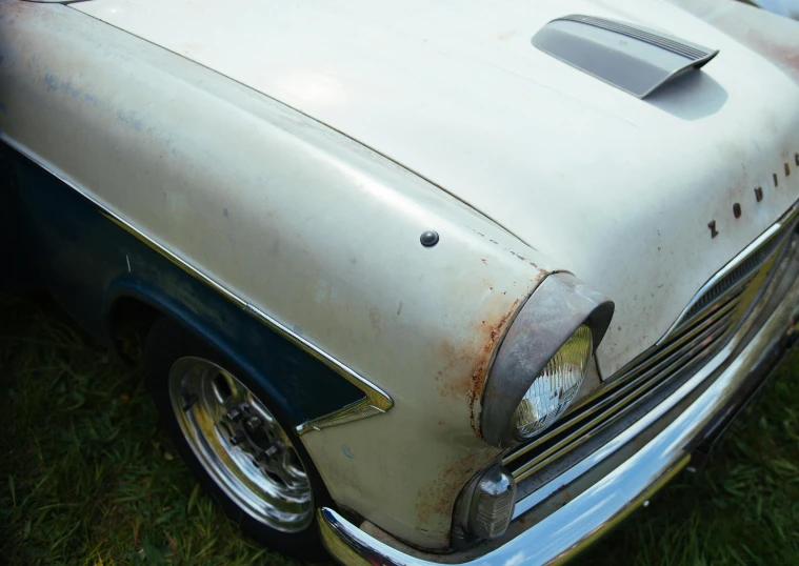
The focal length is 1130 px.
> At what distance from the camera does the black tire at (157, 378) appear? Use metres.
2.010 metres
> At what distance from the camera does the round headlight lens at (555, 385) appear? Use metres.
1.527 metres
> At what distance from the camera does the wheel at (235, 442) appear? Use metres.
2.032 metres
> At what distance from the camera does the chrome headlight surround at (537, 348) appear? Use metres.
1.459 metres
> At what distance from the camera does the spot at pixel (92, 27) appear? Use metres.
1.905 metres
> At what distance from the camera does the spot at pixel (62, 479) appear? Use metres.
2.195 metres
